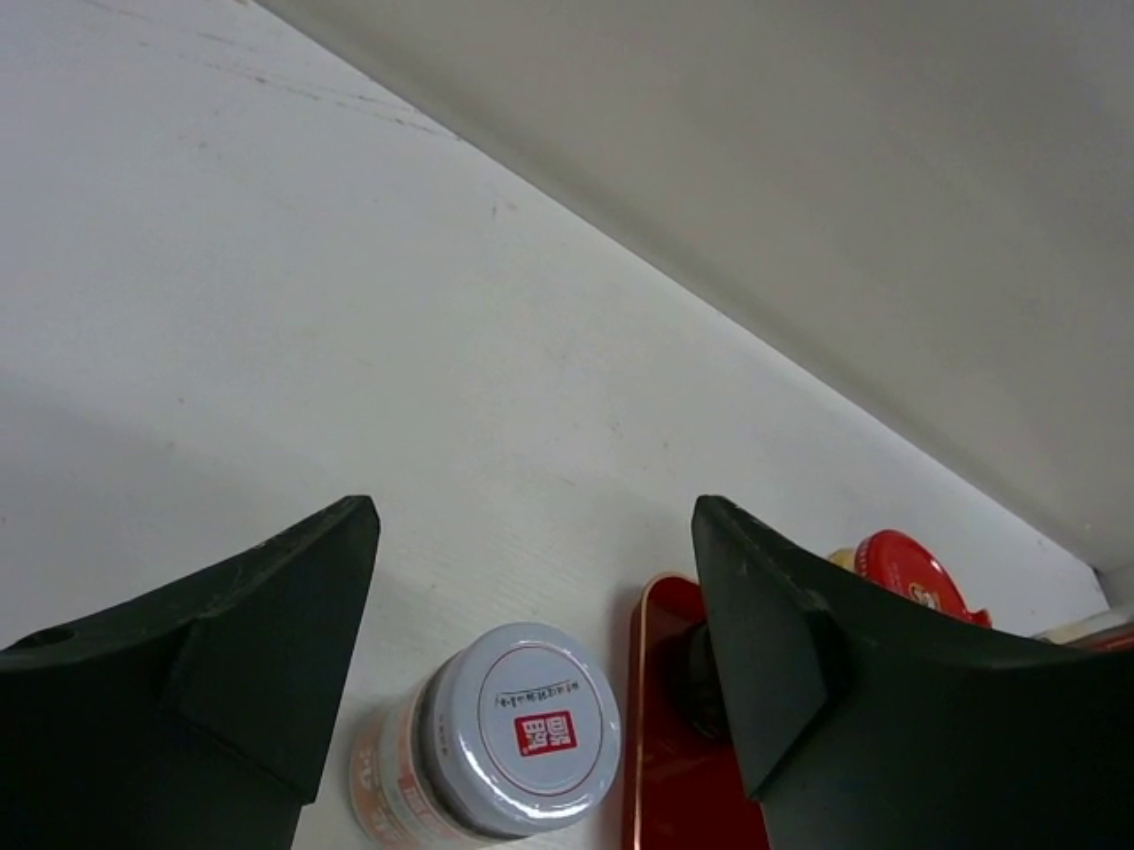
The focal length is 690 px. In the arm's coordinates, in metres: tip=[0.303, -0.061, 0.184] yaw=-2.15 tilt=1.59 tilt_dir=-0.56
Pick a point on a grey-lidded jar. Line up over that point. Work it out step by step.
Grey-lidded jar: at (498, 751)
Going straight down, the gripper lands at: (292, 728)
Error right in the image: about 0.038 m
Error up in the image: about -0.024 m
Image right, in the arm's axes = (cos(yaw), sin(yaw)) = (cos(-2.15), sin(-2.15)) = (-0.547, -0.837)
Image up, in the arm's axes = (-sin(yaw), cos(yaw)) = (0.837, -0.547)
Move = error right * image right + error up * image up = 0.038 * (-0.547, -0.837) + (-0.024) * (0.837, -0.547) = (-0.041, -0.019) m
Goal = tip + move = (0.303, -0.061) + (-0.041, -0.019) = (0.262, -0.080) m
Distance to move = sqrt((-0.041)^2 + (-0.019)^2) = 0.045 m
Lined up before moving (within 0.02 m)? 0.045 >= 0.02, so no
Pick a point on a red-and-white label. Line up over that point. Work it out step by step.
Red-and-white label: at (541, 734)
Going straight down, the gripper lands at: (292, 728)
Error right in the image: about 0.052 m
Error up in the image: about -0.017 m
Image right, in the arm's axes = (cos(yaw), sin(yaw)) = (cos(-2.15), sin(-2.15)) = (-0.547, -0.837)
Image up, in the arm's axes = (-sin(yaw), cos(yaw)) = (0.837, -0.547)
Move = error right * image right + error up * image up = 0.052 * (-0.547, -0.837) + (-0.017) * (0.837, -0.547) = (-0.043, -0.034) m
Goal = tip + move = (0.303, -0.061) + (-0.043, -0.034) = (0.260, -0.095) m
Distance to move = sqrt((-0.043)^2 + (-0.034)^2) = 0.055 m
Lined up before moving (within 0.02 m)? 0.055 >= 0.02, so no
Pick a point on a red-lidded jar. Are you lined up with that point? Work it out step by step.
Red-lidded jar: at (892, 558)
Going straight down, the gripper lands at: (292, 728)
Error right in the image: about 0.191 m
Error up in the image: about 0.064 m
Image right, in the arm's axes = (cos(yaw), sin(yaw)) = (cos(-2.15), sin(-2.15)) = (-0.547, -0.837)
Image up, in the arm's axes = (-sin(yaw), cos(yaw)) = (0.837, -0.547)
Move = error right * image right + error up * image up = 0.191 * (-0.547, -0.837) + 0.064 * (0.837, -0.547) = (-0.051, -0.195) m
Goal = tip + move = (0.303, -0.061) + (-0.051, -0.195) = (0.252, -0.256) m
Distance to move = sqrt((-0.051)^2 + (-0.195)^2) = 0.202 m
Lined up (within 0.02 m)? 0.202 >= 0.02, so no
